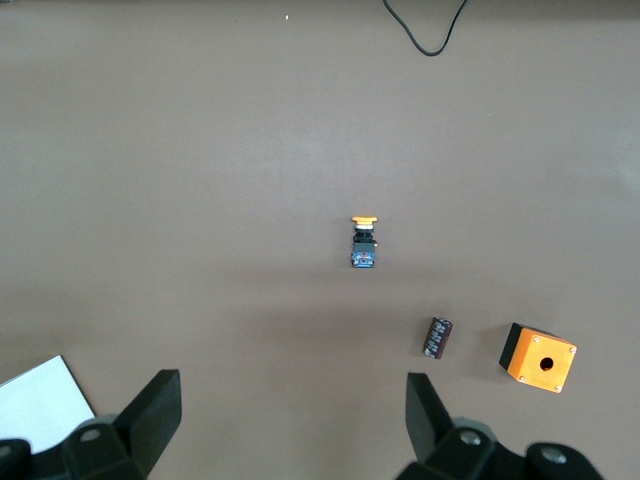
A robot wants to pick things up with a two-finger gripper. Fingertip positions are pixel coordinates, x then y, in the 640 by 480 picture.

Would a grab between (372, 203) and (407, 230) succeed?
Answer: No

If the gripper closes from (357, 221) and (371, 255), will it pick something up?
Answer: No

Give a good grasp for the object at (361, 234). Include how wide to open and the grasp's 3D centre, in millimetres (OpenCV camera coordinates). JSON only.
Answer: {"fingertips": [[346, 240], [381, 242]], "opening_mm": 55, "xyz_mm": [66, -1, 619]}

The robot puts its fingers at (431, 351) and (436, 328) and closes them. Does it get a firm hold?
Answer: No

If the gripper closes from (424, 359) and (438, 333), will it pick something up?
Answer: No

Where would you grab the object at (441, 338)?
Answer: [[422, 322], [449, 346]]

